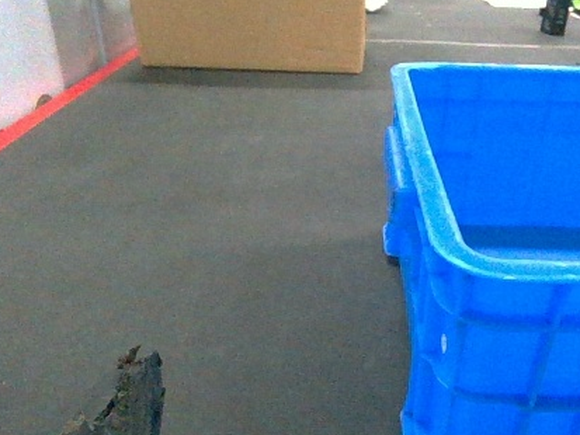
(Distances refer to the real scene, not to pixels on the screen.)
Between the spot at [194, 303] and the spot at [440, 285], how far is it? 27.9 centimetres
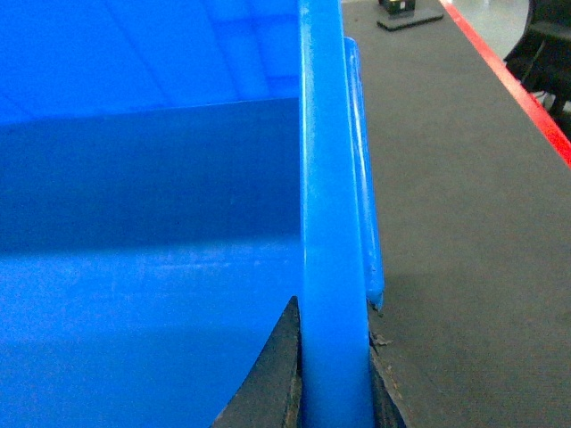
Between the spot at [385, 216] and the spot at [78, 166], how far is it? 36.5 centimetres
